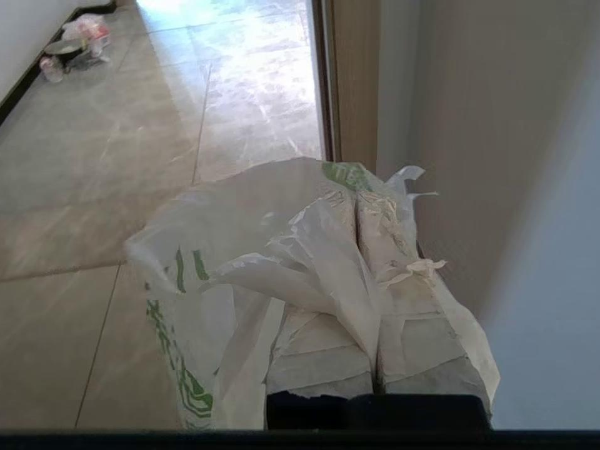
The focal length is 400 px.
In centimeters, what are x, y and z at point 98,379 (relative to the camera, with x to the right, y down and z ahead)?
(-39.2, 30.0, 79.2)

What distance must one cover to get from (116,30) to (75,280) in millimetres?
1643

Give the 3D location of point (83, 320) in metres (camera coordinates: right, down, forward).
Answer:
(-0.473, 0.208, 0.891)

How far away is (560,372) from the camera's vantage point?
1.303 feet

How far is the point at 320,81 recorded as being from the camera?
76.2 centimetres

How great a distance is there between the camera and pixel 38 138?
1441 mm

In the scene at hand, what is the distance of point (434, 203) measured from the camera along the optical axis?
27.54 inches

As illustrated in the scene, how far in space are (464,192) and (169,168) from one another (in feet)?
3.050

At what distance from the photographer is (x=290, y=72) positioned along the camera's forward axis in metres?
1.568

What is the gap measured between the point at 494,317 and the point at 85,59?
6.428 ft

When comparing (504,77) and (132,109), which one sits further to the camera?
(132,109)

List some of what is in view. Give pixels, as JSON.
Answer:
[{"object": "trash bag", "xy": [241, 274]}]

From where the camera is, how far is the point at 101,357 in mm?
823

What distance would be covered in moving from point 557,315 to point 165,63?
178.3 cm

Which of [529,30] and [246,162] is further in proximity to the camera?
[246,162]

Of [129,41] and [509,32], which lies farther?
[129,41]

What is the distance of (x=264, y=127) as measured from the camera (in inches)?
52.24

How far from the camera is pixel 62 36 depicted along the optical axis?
186.4 centimetres
